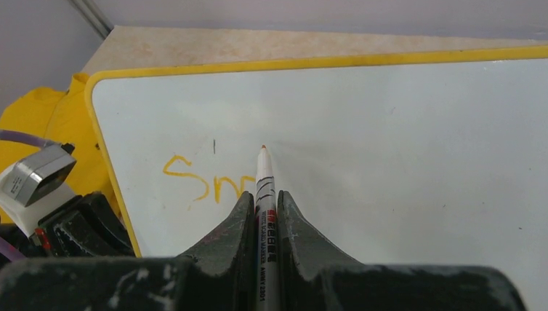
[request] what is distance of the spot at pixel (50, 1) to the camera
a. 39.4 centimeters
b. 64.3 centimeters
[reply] b
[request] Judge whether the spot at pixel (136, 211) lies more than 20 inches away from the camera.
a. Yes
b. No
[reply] b
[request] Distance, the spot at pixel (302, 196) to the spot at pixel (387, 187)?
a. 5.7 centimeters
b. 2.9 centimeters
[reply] a
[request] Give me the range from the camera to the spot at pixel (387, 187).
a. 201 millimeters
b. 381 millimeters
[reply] a
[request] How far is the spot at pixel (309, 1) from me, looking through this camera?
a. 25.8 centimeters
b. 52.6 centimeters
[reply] b
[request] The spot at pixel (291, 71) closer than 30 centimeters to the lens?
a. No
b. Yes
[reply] b
